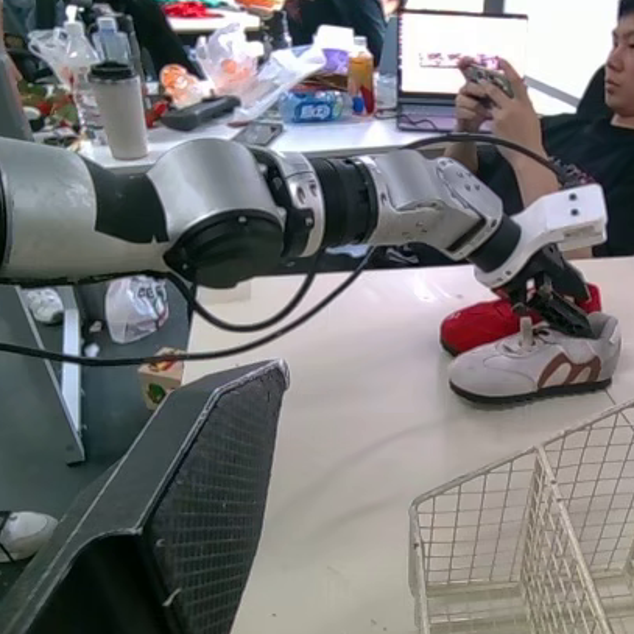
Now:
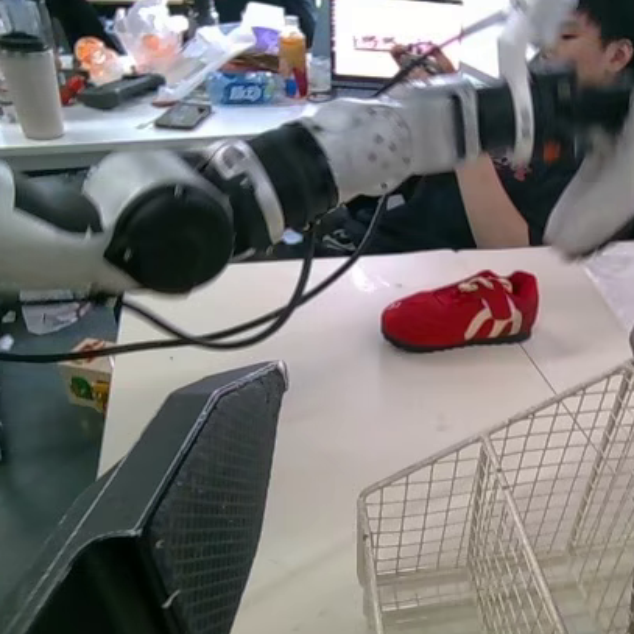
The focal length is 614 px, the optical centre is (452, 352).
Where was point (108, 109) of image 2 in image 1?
[188, 130]
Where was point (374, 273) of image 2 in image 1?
[435, 284]
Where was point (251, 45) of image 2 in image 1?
[321, 66]
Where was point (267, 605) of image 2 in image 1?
[319, 610]
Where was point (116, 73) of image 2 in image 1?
[196, 97]
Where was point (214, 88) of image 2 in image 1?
[285, 107]
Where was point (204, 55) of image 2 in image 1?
[278, 77]
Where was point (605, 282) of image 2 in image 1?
out of view
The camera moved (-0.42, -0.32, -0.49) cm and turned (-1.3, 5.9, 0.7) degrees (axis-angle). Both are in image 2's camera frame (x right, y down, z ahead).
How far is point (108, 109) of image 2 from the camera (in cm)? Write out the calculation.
Match in image 1: (188, 130)
Lens distortion: small
With the camera's turn undone = (188, 130) rotated by (1.3, -5.9, -0.7) degrees = (104, 106)
Parallax in x = 104 − 108 = -4 px, too small to triangulate
Estimated depth ≈ 119.1 cm
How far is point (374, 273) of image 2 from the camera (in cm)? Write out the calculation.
Match in image 1: (435, 284)
Lens distortion: small
With the camera's turn undone = (435, 284) rotated by (1.3, -5.9, -0.7) degrees = (370, 270)
Parallax in x = 370 − 374 = -4 px, too small to triangulate
Estimated depth ≈ 71.4 cm
